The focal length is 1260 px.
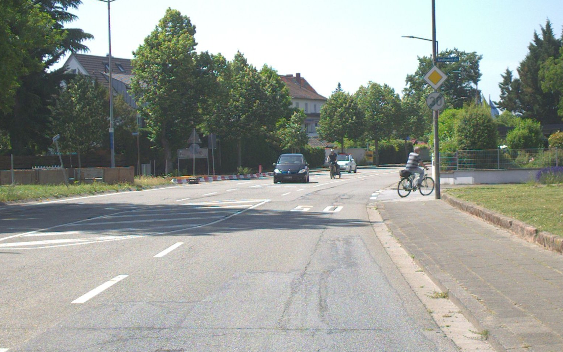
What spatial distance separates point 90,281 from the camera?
1503 centimetres

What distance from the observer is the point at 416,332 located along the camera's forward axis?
10.7 meters

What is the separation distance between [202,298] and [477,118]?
43.6 metres

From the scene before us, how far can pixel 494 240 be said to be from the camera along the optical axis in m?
20.3

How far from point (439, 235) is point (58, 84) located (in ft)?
194

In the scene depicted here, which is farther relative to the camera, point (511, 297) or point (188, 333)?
point (511, 297)

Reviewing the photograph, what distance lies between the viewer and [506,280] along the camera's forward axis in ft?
46.1

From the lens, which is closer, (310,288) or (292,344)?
(292,344)

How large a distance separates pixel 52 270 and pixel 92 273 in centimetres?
65

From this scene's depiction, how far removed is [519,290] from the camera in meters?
13.0

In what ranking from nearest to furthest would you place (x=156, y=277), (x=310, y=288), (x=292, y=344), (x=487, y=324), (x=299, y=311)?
(x=292, y=344), (x=487, y=324), (x=299, y=311), (x=310, y=288), (x=156, y=277)

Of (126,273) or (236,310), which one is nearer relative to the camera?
(236,310)

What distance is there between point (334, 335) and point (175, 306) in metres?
2.45

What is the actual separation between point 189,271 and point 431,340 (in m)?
6.46

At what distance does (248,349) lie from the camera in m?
9.74

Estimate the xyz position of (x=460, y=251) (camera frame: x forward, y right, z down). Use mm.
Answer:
(18377, 2628, 1099)

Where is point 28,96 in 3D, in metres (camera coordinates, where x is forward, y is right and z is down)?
(77.85, -15.64, -4.92)

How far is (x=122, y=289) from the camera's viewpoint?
14.0m

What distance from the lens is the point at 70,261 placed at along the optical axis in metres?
17.7

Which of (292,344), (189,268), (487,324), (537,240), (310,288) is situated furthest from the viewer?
(537,240)

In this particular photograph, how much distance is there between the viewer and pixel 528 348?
9283 millimetres

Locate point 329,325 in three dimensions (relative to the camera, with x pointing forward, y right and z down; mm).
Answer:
(11058, 423, 1308)

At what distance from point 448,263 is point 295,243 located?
17.7ft
